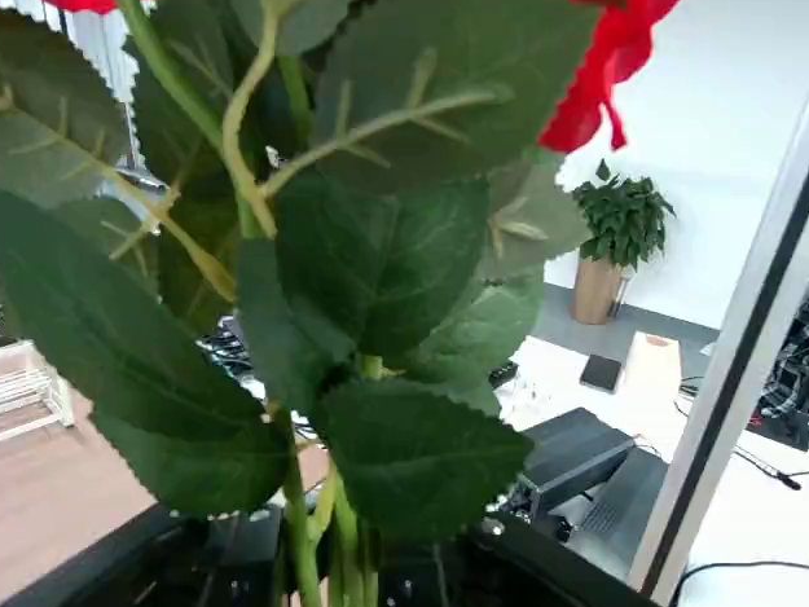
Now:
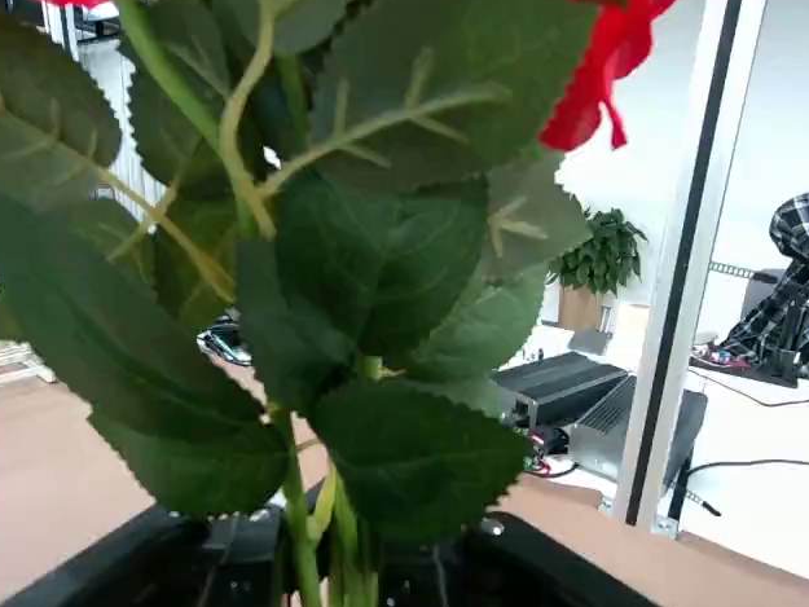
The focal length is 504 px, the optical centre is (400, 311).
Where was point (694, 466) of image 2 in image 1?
[692, 568]
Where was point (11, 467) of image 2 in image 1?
[32, 553]
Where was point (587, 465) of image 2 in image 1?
hidden
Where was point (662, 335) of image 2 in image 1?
[673, 512]
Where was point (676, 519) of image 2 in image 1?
out of view
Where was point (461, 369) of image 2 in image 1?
moved
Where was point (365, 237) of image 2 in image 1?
moved
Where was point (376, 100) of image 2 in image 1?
moved
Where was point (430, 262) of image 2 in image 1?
moved
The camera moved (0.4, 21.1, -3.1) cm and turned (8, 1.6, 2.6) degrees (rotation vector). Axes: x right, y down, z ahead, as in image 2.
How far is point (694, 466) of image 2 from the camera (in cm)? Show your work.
Same point in image 1: (692, 568)
Lens distortion: small
Corrected for the turn = (692, 568) rotated by (-8, -1.6, -2.6) degrees = (711, 644)
Shift in y = 644 − 466 = 178 px
Pixels from centre = 644 − 311 = 333 px
Depth = (focal length × move down − pixels from centre × move ahead) ÷ shift = (504 × 21.1 − 333 × (-3.1)) ÷ 178 = (10634.4 − (-1032.3)) ÷ 178 = 11666.7 ÷ 178 = 65.5 cm
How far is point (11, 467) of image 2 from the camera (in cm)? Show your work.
Same point in image 1: (32, 553)
Lens distortion: small
Corrected for the turn = (32, 553) rotated by (-8, -1.6, -2.6) degrees = (-9, 673)
Shift in y = 673 − 467 = 206 px
Pixels from centre = 673 − 311 = 362 px
Depth = (focal length × move down − pixels from centre × move ahead) ÷ shift = (504 × 21.1 − 362 × (-3.1)) ÷ 206 = (10634.4 − (-1122.2)) ÷ 206 = 11756.6 ÷ 206 = 57.1 cm
